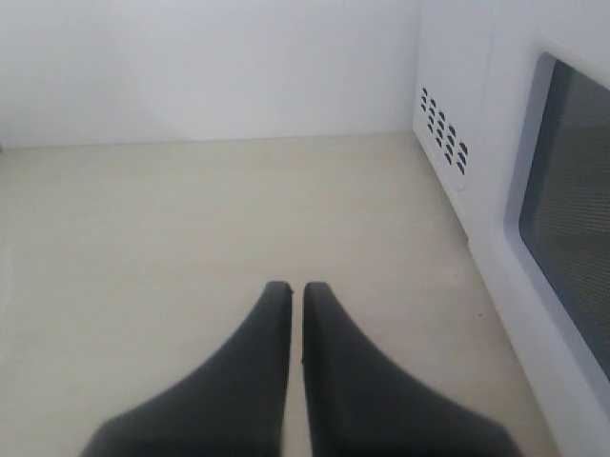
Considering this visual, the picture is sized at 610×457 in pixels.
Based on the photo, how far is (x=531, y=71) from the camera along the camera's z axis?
281 mm

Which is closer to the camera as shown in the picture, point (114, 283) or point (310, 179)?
point (114, 283)

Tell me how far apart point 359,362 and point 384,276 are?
1.132ft

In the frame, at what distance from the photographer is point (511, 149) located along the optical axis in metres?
0.318

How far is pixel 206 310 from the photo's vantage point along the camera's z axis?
39.1 centimetres

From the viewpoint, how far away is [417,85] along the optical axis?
59.4 centimetres

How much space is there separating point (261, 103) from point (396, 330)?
37.8 cm

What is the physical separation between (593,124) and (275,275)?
0.271m

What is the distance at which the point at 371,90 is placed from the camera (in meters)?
0.616

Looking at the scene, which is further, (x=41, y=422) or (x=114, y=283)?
(x=114, y=283)

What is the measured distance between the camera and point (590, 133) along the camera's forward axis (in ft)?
0.812

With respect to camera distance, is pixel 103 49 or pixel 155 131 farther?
pixel 155 131

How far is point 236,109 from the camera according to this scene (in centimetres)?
63.6

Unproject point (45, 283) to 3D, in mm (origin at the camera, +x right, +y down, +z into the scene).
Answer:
(-235, 69, 431)

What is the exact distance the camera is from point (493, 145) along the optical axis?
0.347 m

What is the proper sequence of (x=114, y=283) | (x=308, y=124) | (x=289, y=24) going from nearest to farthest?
(x=114, y=283) < (x=289, y=24) < (x=308, y=124)

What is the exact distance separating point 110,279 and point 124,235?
0.071 metres

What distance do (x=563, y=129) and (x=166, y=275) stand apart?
336mm

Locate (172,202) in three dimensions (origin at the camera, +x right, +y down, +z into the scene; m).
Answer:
(-0.150, -0.006, 0.542)

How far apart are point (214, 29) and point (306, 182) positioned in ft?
0.711

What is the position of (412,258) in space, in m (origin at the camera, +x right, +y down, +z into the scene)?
(0.101, 0.047, 0.434)

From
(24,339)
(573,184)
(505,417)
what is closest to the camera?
(573,184)

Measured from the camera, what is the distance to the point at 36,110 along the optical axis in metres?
0.645
